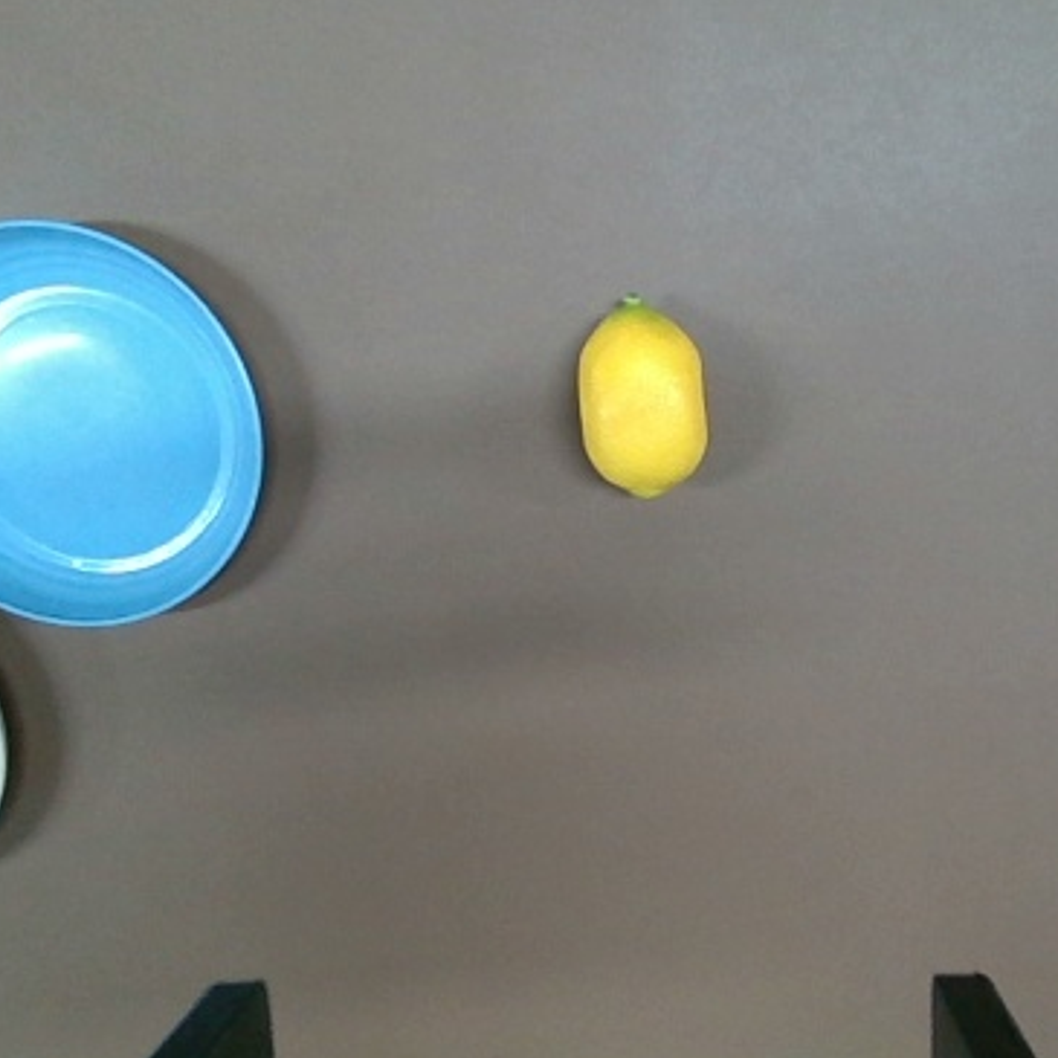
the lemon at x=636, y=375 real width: 5.7 cm.
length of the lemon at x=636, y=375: 9.3 cm.
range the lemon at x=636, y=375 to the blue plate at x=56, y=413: 29.6 cm.
